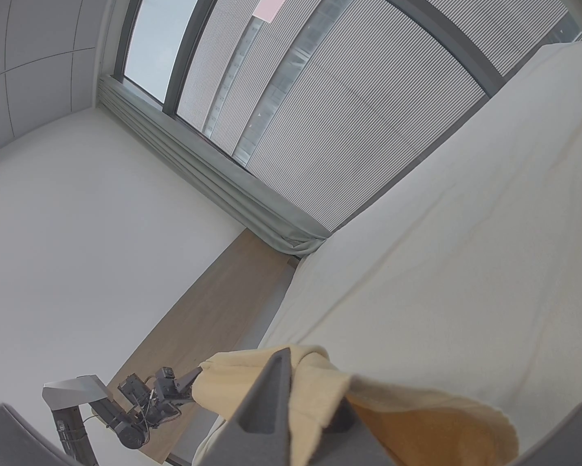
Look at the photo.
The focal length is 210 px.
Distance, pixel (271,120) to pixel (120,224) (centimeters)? 114.0cm
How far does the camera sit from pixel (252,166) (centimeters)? 144.0cm
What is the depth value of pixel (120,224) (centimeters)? 110.3cm
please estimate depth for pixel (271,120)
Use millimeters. 1221mm
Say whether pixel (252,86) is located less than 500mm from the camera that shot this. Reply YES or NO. NO
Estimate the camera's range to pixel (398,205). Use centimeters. 82.3cm
